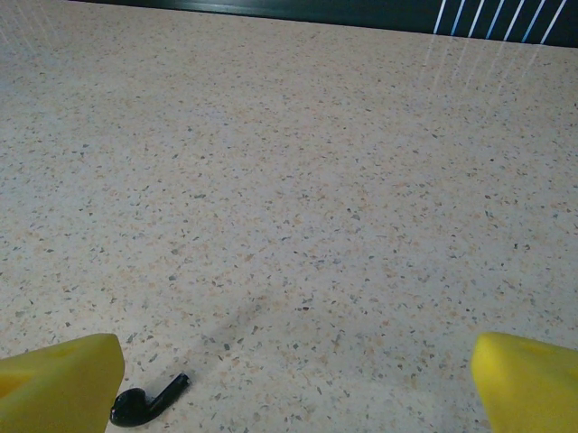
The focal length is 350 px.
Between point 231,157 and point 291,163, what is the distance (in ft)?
0.14

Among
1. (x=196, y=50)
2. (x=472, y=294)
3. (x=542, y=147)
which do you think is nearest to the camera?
(x=472, y=294)

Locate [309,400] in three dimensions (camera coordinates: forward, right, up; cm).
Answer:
(15.5, 0.8, -8.0)

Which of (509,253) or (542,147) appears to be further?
(542,147)

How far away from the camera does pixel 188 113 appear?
0.956 ft

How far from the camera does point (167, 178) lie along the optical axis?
24.3 cm

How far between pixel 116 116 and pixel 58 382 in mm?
267

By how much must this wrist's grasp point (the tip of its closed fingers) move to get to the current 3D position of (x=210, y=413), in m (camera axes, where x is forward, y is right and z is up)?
(0.059, -0.036, -0.049)

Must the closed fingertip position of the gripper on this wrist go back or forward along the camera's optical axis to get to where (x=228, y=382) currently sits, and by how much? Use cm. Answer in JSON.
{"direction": "forward", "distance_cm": 6.7}

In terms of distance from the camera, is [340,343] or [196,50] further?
[196,50]

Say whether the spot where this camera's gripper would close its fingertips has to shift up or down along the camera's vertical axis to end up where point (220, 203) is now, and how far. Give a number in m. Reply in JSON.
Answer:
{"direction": "up", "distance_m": 0.045}

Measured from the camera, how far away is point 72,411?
7.4 cm

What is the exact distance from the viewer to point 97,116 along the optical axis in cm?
28.9

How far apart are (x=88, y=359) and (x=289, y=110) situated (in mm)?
250

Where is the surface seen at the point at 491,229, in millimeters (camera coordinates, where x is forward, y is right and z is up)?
(215, 123, -6)

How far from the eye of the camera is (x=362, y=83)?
1.054 feet

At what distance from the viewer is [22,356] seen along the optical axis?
0.08 m

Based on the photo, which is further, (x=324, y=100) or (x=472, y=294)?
(x=324, y=100)

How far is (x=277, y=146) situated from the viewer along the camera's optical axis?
10.41 inches

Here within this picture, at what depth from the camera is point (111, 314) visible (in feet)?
0.59

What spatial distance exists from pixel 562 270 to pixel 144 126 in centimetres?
30.0

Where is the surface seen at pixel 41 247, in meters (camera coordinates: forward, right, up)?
(0.207, -0.147, -0.016)

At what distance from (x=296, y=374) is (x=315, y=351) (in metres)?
0.01

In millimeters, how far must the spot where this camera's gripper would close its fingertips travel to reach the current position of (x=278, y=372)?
79

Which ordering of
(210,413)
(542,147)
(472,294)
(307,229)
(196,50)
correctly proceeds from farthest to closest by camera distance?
(196,50), (542,147), (307,229), (472,294), (210,413)

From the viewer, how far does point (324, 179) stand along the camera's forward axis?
24.2 cm

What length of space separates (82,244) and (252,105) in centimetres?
17.0
